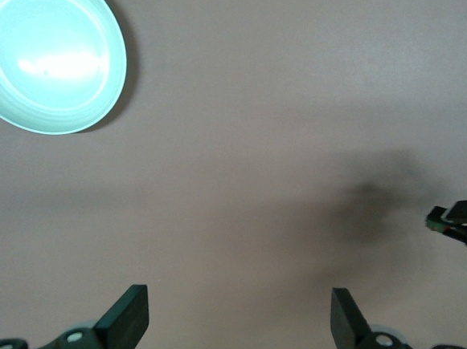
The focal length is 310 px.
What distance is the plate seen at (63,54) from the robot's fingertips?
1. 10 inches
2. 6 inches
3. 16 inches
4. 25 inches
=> 3
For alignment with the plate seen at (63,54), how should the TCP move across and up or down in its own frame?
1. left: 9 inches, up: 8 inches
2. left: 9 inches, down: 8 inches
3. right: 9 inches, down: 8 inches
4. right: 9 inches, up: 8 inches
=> 1
